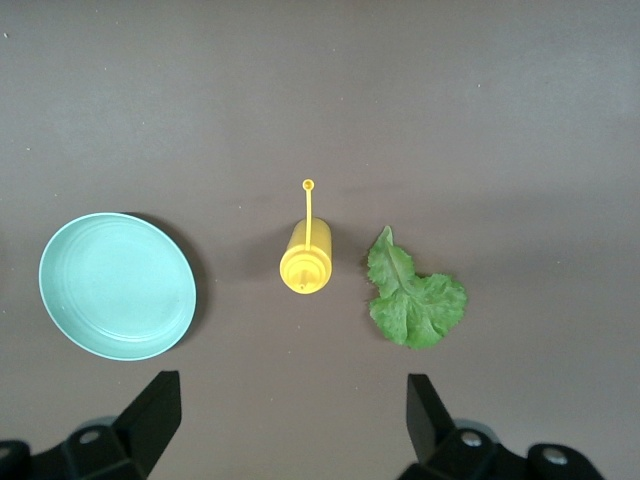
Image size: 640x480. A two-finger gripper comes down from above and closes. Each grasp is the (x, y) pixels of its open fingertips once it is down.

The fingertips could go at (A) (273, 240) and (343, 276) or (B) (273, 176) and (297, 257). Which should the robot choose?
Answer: A

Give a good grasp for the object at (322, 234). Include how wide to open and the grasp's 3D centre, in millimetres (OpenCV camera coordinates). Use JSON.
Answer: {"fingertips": [[281, 236], [342, 270]], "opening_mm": 66, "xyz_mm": [-10, 11, 366]}

